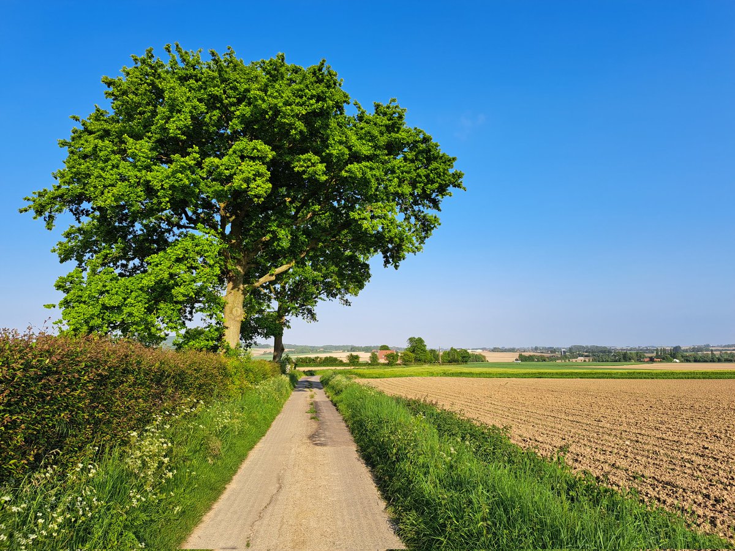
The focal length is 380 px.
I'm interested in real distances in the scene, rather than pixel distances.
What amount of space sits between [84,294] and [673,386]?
188ft

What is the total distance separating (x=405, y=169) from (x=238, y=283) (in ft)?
35.2

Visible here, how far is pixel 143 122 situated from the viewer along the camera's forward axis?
57.1 feet

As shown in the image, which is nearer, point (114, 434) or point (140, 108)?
point (114, 434)

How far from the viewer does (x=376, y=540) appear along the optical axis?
17.4ft

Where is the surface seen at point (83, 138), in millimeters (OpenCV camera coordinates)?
(-13742, -6626, 18422)

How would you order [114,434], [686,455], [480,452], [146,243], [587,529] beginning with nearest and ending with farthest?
1. [587,529]
2. [114,434]
3. [480,452]
4. [686,455]
5. [146,243]

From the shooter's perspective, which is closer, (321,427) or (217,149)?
(321,427)

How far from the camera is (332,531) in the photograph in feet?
18.4

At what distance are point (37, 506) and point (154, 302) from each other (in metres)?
13.9

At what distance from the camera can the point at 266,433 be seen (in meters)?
13.1

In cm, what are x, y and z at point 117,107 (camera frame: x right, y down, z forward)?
(-1203, -808, 1830)

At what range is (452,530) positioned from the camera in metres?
4.84

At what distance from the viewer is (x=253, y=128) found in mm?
17234

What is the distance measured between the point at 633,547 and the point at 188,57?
906 inches

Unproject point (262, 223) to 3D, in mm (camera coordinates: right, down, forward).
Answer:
(-5507, -2746, 19953)

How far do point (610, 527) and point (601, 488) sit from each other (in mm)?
2055

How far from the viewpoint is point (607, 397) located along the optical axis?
3322 cm

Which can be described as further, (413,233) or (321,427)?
(413,233)

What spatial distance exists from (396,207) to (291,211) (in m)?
5.68

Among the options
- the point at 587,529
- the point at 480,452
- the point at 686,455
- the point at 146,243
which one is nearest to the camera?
the point at 587,529

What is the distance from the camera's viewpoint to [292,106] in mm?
16562

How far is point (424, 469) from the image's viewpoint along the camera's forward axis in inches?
262
